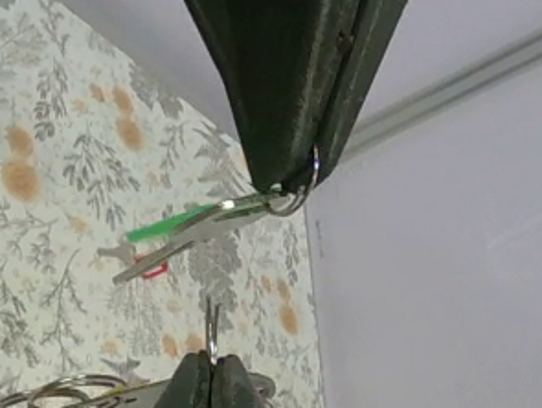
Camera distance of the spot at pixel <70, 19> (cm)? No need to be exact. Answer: About 76 cm.
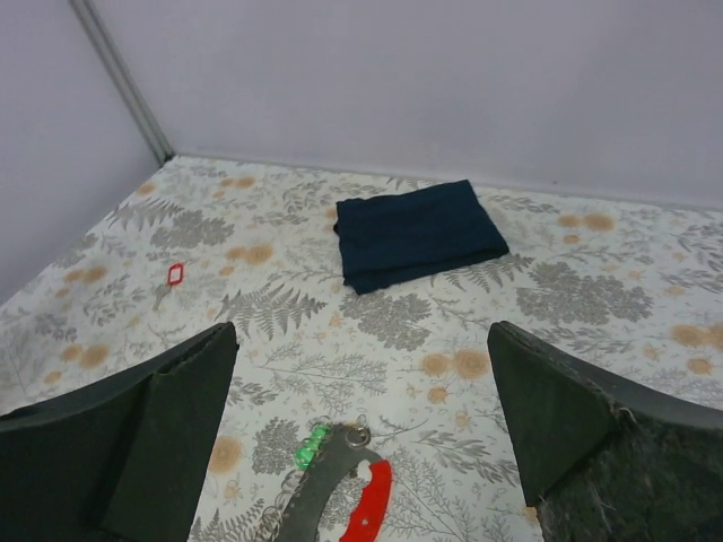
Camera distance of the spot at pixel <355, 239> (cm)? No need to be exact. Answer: About 64 cm.
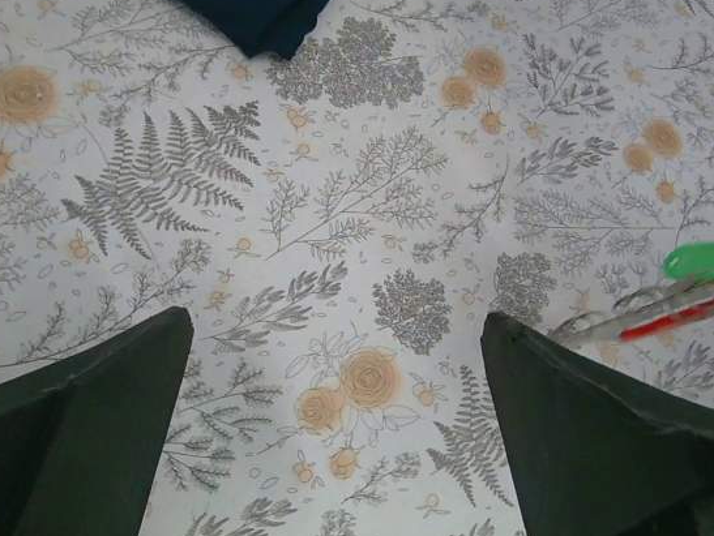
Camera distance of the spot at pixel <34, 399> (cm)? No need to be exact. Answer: About 8 cm.
